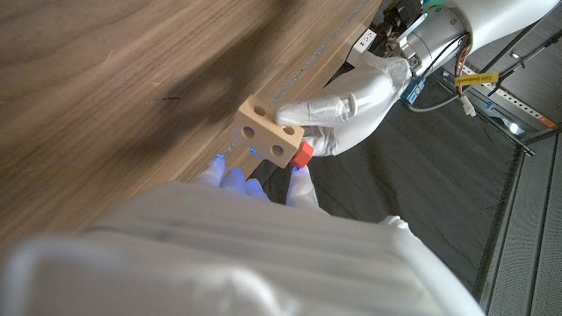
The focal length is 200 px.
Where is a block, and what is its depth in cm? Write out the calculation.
Pixel: (267, 132)
Edges: (236, 112), (295, 153)
Span in the image = sqrt((295 - 236)^2 + (153 - 112)^2) = 72 px
True span ≈ 6.5 cm
Depth = focal length * true span / span in the image = 200 * 6.5 / 72 = 18.1 cm
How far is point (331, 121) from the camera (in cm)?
19.4
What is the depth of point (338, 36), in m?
0.565
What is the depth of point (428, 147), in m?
0.807
